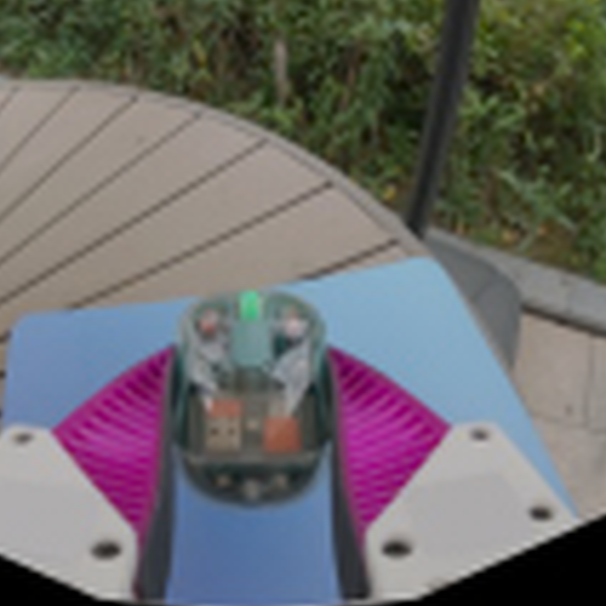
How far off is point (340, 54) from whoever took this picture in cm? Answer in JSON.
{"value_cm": 133.2}
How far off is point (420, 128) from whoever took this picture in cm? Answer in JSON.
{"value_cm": 138.7}
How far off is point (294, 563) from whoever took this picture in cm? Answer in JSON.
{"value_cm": 19.6}
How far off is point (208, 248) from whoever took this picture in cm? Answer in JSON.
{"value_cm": 31.1}
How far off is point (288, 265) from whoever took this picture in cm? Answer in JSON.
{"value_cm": 30.8}
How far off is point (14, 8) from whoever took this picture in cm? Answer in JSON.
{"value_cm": 168.6}
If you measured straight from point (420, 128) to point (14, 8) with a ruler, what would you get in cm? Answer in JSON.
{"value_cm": 185.4}
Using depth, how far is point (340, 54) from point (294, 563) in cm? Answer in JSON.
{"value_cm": 141.4}
